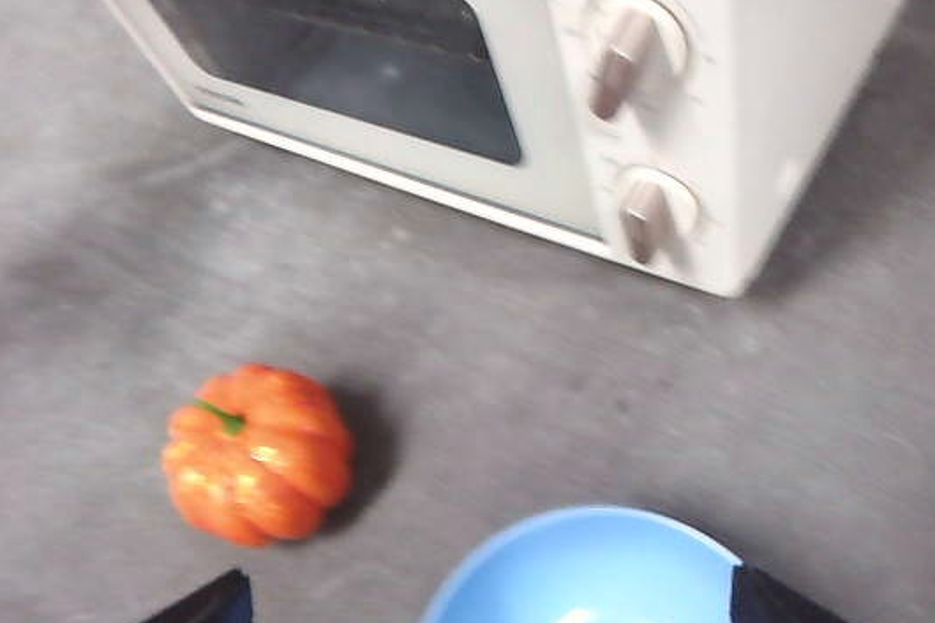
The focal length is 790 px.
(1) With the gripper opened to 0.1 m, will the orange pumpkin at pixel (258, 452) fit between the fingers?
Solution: Yes.
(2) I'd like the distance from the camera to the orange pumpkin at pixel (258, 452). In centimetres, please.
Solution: About 34.4 cm from the camera.
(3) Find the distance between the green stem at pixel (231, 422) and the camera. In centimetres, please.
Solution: 34.9 cm, roughly.
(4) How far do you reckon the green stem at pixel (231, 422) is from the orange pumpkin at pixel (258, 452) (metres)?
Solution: About 0.019 m, straight-line.
